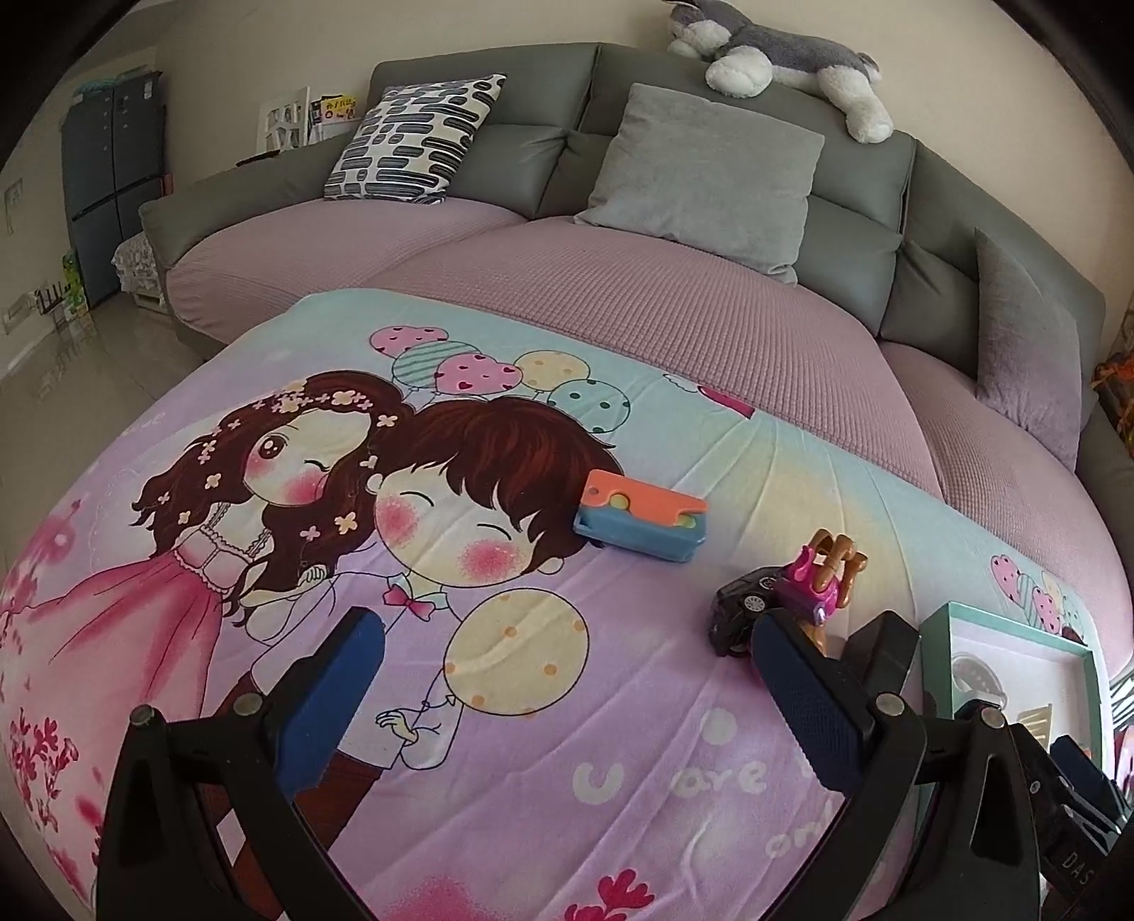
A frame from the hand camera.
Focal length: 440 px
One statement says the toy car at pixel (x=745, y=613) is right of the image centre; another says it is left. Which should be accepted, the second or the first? The first.
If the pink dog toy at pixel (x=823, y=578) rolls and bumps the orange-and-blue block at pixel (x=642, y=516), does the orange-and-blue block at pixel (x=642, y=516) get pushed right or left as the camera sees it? Left.
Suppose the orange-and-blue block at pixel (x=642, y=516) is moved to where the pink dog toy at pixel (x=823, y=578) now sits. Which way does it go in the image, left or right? Right.
